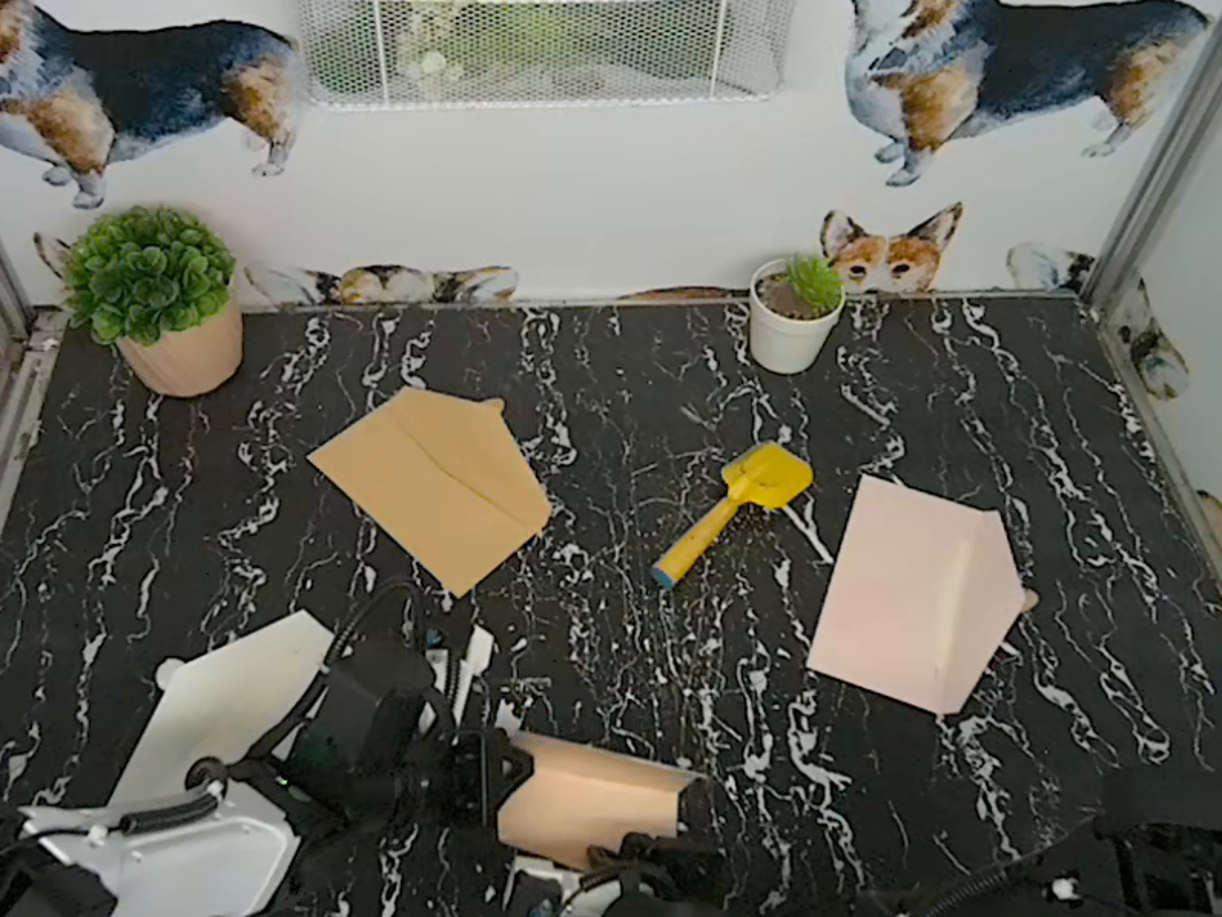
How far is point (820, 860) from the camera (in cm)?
86.8
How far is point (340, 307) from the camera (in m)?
1.266
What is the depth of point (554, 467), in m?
1.106
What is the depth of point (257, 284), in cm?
126.0
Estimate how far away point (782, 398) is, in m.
1.162
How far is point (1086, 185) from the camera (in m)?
1.170
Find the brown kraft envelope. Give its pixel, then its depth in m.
(449, 475), 1.091 m
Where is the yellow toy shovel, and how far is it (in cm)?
(769, 476), 108.9 cm
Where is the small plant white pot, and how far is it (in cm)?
(795, 295), 112.5 cm
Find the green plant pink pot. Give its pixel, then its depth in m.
(155, 288), 1.038 m
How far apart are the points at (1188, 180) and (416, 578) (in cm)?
84.6
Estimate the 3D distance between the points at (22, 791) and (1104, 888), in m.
0.773
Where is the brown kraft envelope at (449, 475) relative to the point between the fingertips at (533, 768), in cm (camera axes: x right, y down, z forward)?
-7.7, -21.2, 21.4
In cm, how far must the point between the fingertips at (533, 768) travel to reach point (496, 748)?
10.3
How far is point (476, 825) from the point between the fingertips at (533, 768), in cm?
11.0
